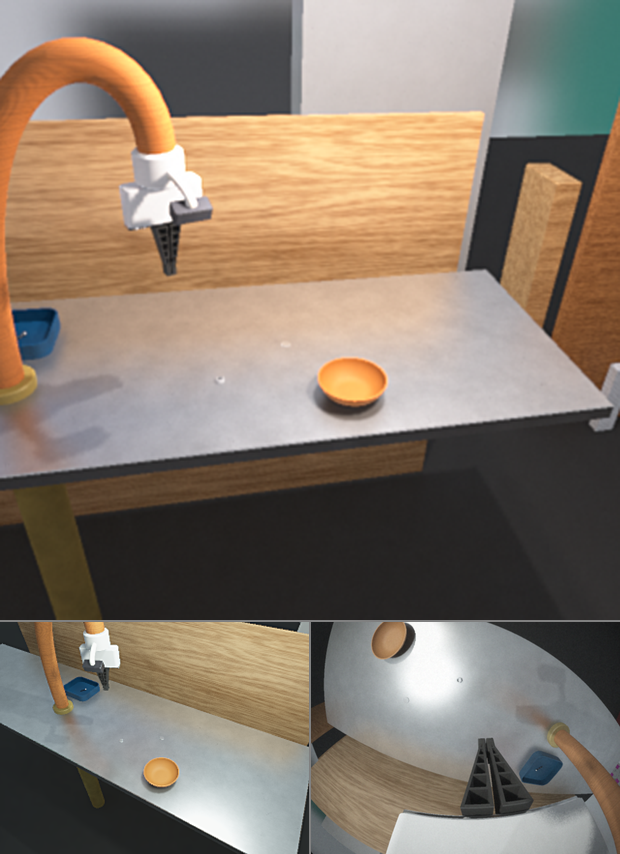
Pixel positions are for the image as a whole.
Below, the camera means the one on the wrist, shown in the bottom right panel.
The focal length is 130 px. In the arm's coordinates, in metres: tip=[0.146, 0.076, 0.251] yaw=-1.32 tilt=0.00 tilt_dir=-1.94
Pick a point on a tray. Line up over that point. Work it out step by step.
Tray: at (543, 772)
Going straight down, the gripper lands at: (478, 703)
Offset right in the picture ≈ 0.256 m
Offset up in the picture ≈ -0.281 m
Picture right, in the arm's axes = (cos(yaw), sin(yaw)) = (cos(-1.32), sin(-1.32)) = (0.248, -0.969)
Picture up, in the arm's axes = (-sin(yaw), cos(yaw)) = (0.969, 0.248)
Move = offset right × picture right + offset up × picture up = 0.256 × (0.248, -0.969) + (-0.281) × (0.969, 0.248) = (-0.209, -0.318) m
New position = tip + move = (0.146, 0.076) + (-0.209, -0.318) = (-0.063, -0.242) m
Length of the move = √((-0.209)² + (-0.318)²) = 0.381 m
Lined up to begin with (within 0.02 m)? 0.381 ≥ 0.02, so no
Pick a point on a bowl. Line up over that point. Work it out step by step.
Bowl: at (389, 638)
Going straight down, the gripper lands at: (478, 703)
Offset right in the picture ≈ -0.244 m
Offset up in the picture ≈ 0.226 m
Picture right, in the arm's axes = (cos(yaw), sin(yaw)) = (cos(-1.32), sin(-1.32)) = (0.248, -0.969)
Picture up, in the arm's axes = (-sin(yaw), cos(yaw)) = (0.969, 0.248)
Move = offset right × picture right + offset up × picture up = -0.244 × (0.248, -0.969) + 0.226 × (0.969, 0.248) = (0.158, 0.292) m
New position = tip + move = (0.146, 0.076) + (0.158, 0.292) = (0.304, 0.368) m
Length of the move = √(0.158² + 0.292²) = 0.332 m
Lined up to begin with (within 0.02 m)? 0.332 ≥ 0.02, so no
